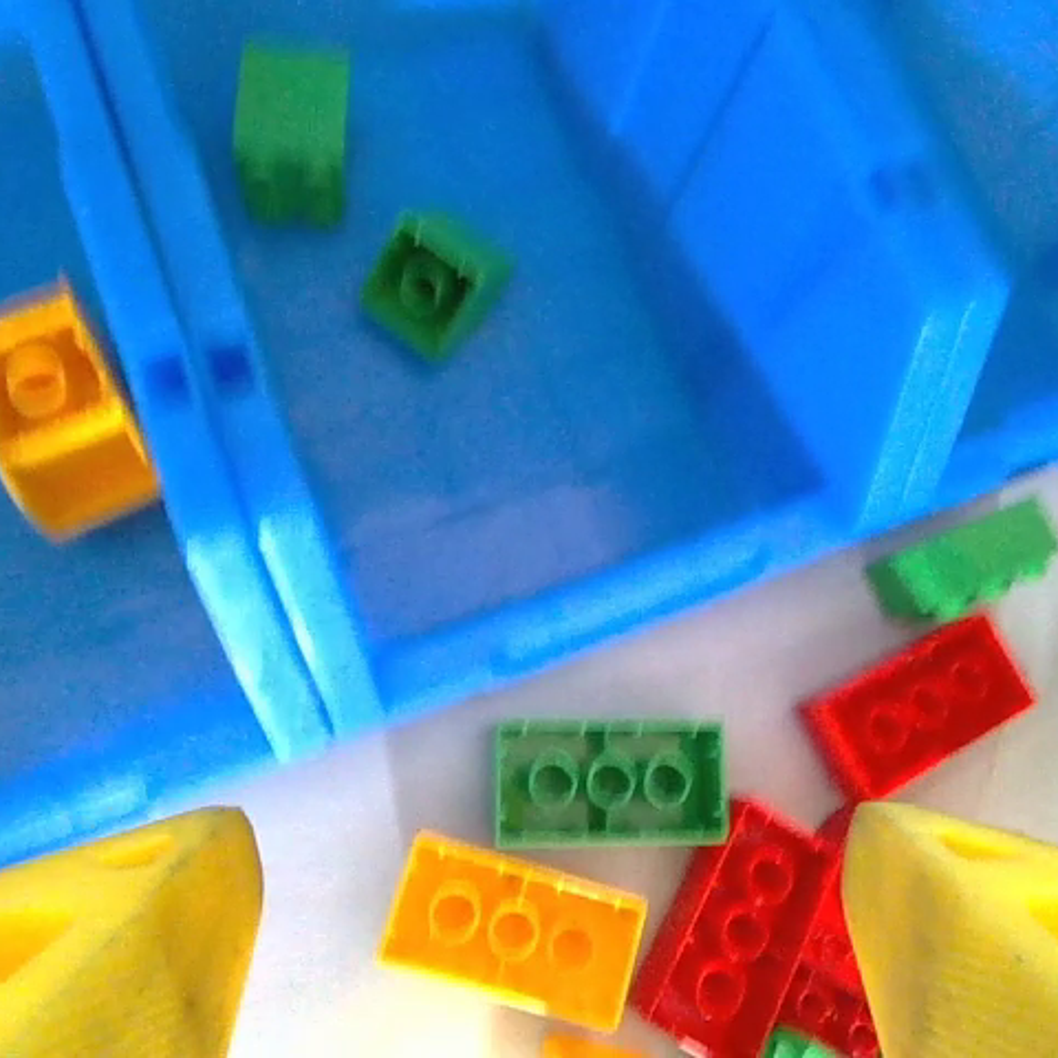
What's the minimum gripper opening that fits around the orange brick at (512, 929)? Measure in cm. 3.3 cm
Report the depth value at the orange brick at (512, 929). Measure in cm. 22.2 cm
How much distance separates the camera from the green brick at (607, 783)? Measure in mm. 237 mm
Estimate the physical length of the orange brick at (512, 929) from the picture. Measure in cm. 6.4 cm
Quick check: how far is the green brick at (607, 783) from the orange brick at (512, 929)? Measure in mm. 44 mm
